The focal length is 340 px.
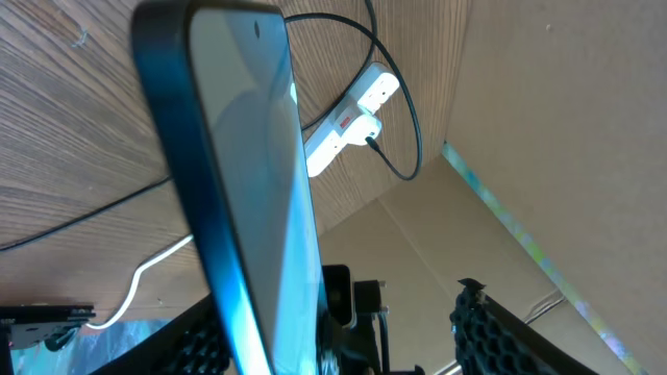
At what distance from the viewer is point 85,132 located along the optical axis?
1.004 feet

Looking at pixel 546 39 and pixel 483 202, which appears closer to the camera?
pixel 546 39

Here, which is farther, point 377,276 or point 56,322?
point 377,276

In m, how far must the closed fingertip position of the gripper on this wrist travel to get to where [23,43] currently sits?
0.28

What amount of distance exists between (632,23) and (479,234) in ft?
2.08

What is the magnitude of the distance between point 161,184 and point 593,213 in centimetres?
62.8

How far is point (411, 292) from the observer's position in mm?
856

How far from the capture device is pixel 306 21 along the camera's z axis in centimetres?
34.3

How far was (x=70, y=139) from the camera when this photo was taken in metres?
0.30

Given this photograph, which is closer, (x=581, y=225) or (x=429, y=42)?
(x=429, y=42)

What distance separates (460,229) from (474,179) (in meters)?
0.14

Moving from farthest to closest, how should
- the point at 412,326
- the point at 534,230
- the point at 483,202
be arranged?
the point at 483,202 > the point at 412,326 > the point at 534,230

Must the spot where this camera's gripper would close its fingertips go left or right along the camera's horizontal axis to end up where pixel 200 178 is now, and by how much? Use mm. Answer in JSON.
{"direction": "left", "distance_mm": 19}

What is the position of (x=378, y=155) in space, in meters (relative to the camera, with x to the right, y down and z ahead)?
(0.093, -0.068, 0.715)

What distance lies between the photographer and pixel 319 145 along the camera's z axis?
50.1 cm

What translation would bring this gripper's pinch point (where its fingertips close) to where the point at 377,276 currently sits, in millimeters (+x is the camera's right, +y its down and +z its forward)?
(114, 196, 786)

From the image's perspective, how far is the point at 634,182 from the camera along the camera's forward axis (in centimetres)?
42.0

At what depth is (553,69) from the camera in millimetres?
419

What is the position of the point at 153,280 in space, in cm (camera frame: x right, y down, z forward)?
(-32.5, 16.7, 60.6)

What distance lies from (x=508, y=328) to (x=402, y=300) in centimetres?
83.1

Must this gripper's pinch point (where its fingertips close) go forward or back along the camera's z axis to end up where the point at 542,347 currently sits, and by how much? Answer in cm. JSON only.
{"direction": "back", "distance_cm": 2.8}

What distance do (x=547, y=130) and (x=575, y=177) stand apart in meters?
0.09

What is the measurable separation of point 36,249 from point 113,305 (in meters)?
0.26

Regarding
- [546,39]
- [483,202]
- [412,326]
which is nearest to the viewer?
[546,39]

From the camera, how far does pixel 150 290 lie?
0.63 metres

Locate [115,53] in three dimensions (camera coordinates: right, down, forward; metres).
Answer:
(-0.174, -0.107, 0.266)

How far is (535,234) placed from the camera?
2.439ft
